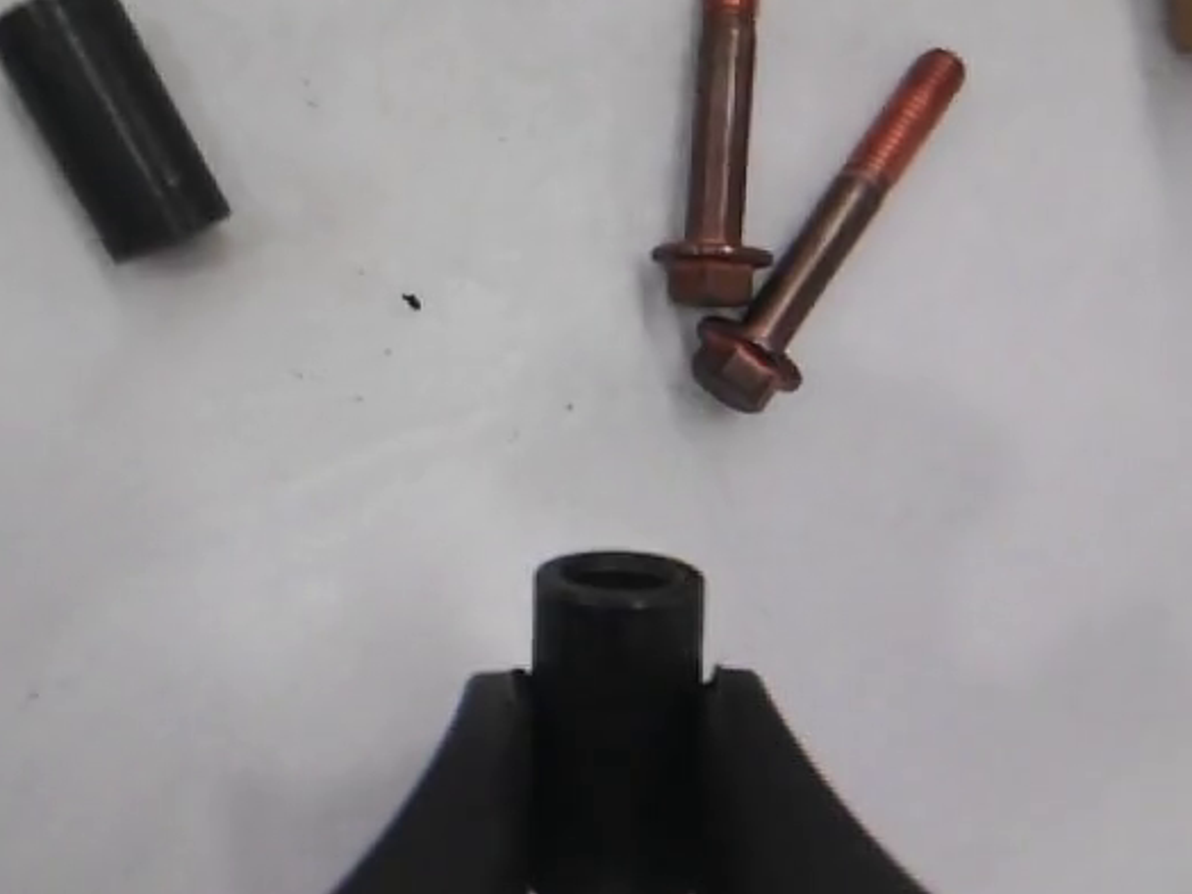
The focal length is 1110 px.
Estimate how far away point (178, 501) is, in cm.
17.3
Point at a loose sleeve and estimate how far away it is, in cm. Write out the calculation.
Location: (103, 117)
Opposite edges: (50, 152), (165, 88)
Apparent size = sqrt((165 - 50)^2 + (152 - 88)^2) = 132 px
Real size ≈ 1.8 cm
Depth = focal length * real size / apparent size = 1110 * 1.8 / 132 = 15.1 cm
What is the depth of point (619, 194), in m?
0.187
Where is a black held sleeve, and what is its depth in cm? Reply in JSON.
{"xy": [617, 708], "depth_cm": 10.4}
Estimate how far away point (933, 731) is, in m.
0.232
